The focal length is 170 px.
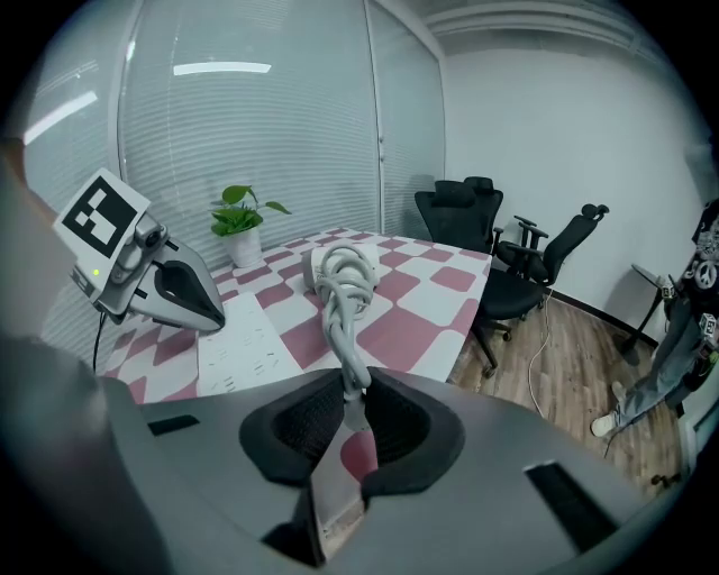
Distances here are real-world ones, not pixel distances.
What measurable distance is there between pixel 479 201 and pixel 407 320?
1.92 metres

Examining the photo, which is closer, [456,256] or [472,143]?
[456,256]

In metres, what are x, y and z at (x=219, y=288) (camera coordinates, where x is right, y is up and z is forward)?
(-0.322, -0.009, 0.322)

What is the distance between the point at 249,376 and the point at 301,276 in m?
0.24

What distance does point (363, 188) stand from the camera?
817 millimetres

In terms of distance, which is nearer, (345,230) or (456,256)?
(456,256)

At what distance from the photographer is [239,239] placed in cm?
36.6

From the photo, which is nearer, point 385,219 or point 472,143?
point 385,219

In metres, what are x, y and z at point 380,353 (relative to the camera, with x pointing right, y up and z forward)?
(0.021, -0.073, 0.170)

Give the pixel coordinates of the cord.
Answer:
(339, 309)

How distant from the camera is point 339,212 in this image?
769 millimetres

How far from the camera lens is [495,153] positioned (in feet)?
3.79

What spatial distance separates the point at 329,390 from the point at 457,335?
6.34 inches

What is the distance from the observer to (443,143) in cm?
128.2

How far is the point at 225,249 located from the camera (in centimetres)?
48.0

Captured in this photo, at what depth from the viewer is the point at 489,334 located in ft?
3.39

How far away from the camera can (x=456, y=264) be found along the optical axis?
1.108ft

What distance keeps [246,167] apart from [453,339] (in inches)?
27.88
